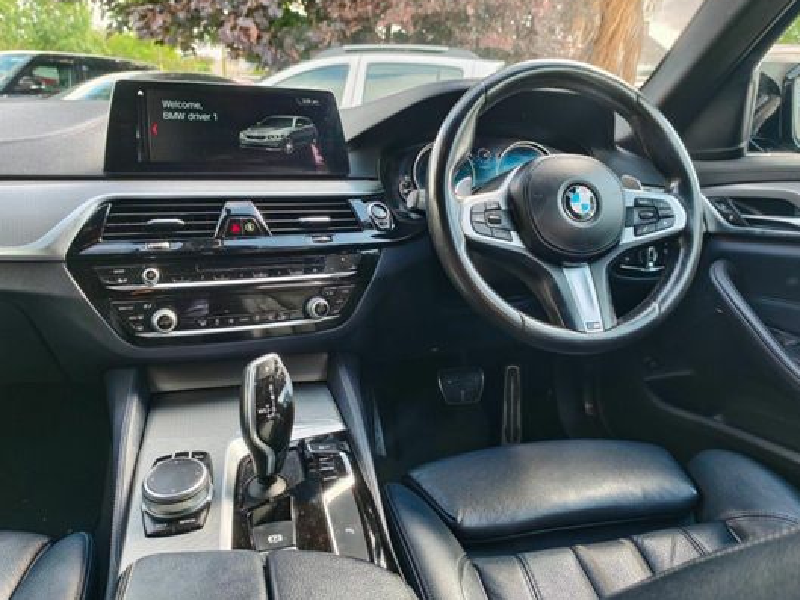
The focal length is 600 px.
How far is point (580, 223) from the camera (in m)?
0.725
